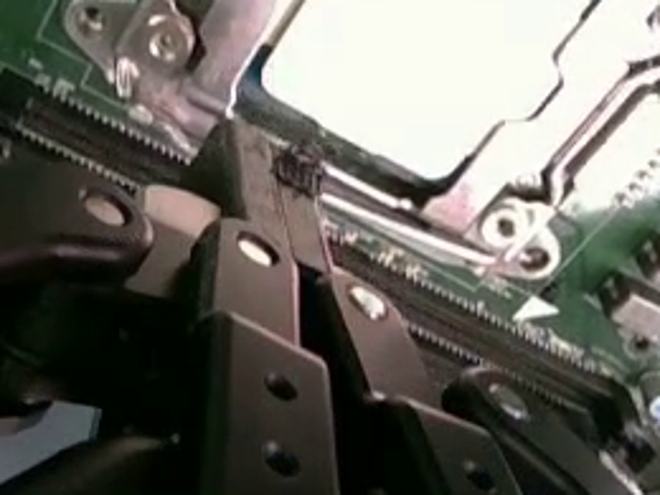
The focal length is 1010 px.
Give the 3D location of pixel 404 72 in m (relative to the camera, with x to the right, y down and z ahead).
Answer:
(0.012, -0.029, 0.168)

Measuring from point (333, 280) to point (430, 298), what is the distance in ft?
0.251

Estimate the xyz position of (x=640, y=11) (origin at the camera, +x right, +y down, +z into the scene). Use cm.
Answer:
(4.8, -3.7, 16.7)

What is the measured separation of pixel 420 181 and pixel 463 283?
0.028m

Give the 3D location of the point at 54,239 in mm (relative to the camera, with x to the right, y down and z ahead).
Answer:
(-27, -1, 98)

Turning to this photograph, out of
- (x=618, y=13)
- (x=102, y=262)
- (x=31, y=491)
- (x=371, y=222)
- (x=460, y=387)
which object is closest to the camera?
(x=31, y=491)

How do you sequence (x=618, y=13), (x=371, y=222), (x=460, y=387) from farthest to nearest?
(x=371, y=222), (x=618, y=13), (x=460, y=387)

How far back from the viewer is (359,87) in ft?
0.554

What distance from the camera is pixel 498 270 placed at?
0.657 ft

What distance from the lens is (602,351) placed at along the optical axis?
21.3 centimetres

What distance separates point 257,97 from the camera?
172mm

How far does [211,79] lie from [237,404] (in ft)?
0.304

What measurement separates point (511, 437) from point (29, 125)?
102 millimetres

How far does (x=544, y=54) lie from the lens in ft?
0.555

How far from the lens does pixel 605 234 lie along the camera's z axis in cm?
19.7

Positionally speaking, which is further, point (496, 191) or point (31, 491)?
point (496, 191)

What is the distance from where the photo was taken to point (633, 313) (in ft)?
0.653

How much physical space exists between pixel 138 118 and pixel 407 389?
0.086 metres

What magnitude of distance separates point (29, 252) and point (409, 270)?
11.4 cm

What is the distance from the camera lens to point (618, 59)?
0.562 feet

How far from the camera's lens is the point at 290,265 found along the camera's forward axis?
12.1 centimetres

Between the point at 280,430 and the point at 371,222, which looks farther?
the point at 371,222
